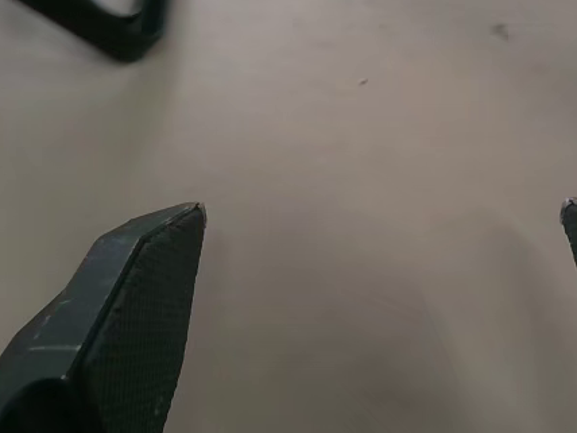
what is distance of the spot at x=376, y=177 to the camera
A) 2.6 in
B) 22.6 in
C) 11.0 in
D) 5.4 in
D)
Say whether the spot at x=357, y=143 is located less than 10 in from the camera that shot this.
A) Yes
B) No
A)
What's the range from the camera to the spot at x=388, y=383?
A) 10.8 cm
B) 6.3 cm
A)
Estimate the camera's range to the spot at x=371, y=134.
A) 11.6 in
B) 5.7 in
B)
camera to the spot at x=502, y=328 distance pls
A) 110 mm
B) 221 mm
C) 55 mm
A)
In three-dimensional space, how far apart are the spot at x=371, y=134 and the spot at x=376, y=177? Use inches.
0.6 in
